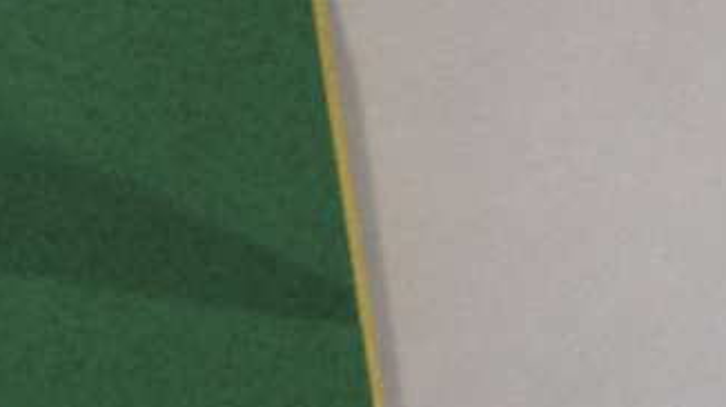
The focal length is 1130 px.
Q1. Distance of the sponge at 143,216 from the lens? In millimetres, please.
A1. 157 millimetres.

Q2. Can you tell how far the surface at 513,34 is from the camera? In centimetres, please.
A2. 17.4 centimetres.

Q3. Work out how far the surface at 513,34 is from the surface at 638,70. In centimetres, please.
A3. 2.0 centimetres.

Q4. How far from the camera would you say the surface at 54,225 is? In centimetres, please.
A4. 15.7 centimetres.

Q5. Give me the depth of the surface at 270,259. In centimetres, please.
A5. 15.9 centimetres.

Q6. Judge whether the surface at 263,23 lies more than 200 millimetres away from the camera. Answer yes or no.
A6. No.

